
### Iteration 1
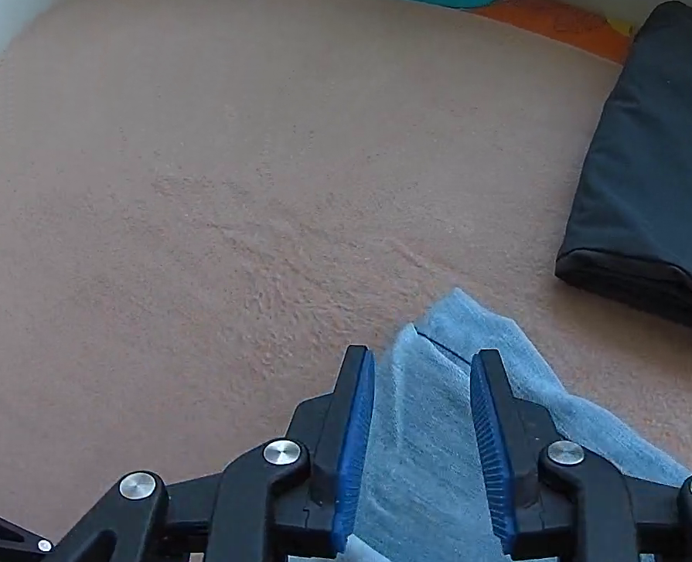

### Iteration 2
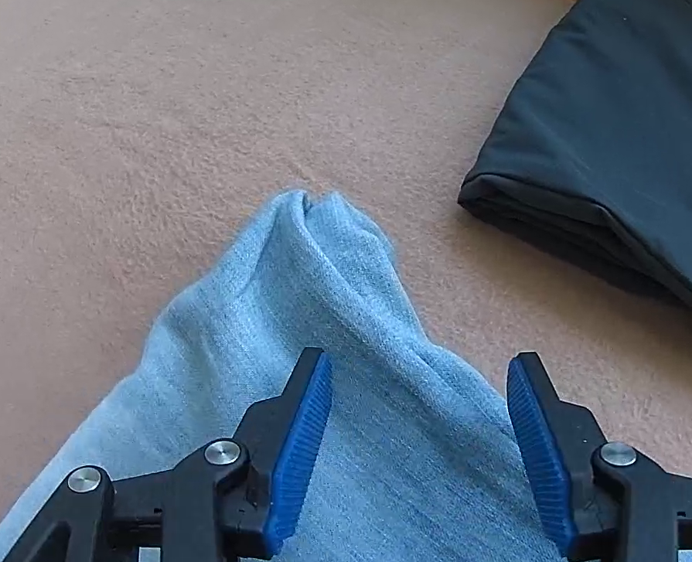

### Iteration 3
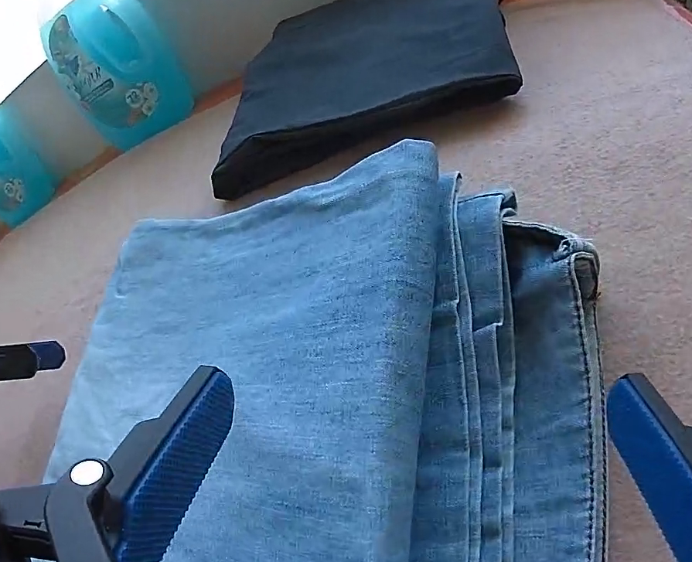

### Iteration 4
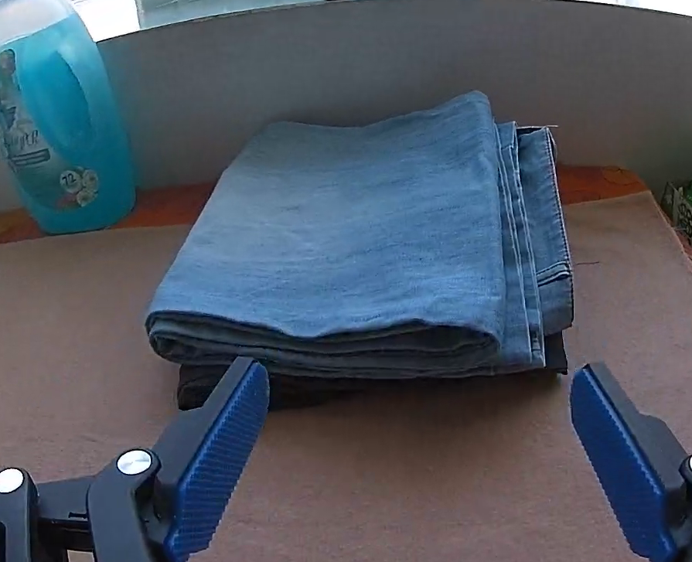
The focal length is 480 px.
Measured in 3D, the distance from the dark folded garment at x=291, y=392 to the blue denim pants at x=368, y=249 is ten centimetres.
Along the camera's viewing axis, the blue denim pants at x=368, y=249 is twenty-nine centimetres out.
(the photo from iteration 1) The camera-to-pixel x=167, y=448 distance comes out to twenty-one centimetres.
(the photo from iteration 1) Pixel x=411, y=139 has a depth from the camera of twenty-eight centimetres.
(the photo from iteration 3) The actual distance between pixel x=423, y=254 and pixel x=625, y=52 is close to twenty-six centimetres.
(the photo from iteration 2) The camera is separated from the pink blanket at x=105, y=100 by twenty-four centimetres.
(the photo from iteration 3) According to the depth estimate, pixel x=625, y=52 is twenty-eight centimetres from the camera.
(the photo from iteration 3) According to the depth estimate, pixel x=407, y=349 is fifteen centimetres from the camera.
